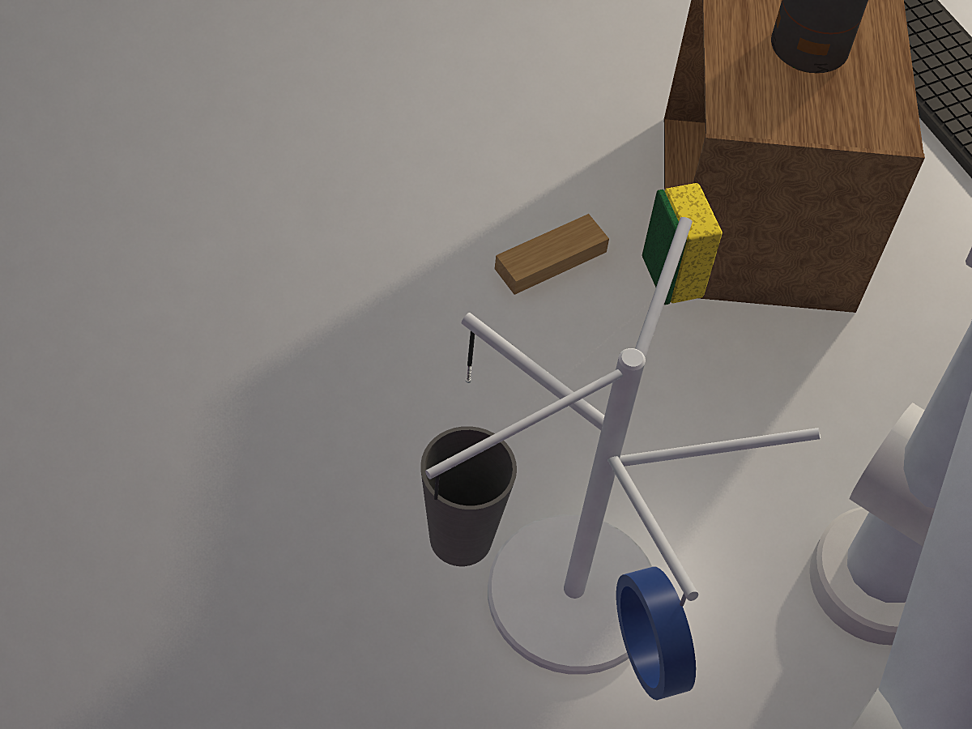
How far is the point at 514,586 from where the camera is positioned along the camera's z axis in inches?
54.82

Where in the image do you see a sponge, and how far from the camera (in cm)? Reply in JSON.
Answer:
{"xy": [695, 244], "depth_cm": 121.3}

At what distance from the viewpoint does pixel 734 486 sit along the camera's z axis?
1482 millimetres

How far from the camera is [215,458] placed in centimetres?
146.4

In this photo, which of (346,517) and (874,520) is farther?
(346,517)

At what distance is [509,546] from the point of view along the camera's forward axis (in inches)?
55.70

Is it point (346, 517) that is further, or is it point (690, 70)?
point (690, 70)

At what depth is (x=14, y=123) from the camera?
5.526 feet

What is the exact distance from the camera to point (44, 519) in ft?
4.64

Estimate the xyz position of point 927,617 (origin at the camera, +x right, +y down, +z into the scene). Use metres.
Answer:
(0.256, 0.147, 0.890)

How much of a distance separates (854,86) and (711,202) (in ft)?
0.57

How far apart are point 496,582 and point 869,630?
1.110 feet

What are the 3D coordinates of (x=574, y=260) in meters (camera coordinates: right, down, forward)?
(0.093, -0.109, 1.611)

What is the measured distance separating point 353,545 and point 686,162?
0.60 m

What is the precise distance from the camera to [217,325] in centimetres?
155.0

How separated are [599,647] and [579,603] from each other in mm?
45

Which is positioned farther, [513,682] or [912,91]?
[912,91]

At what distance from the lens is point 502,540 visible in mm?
1433
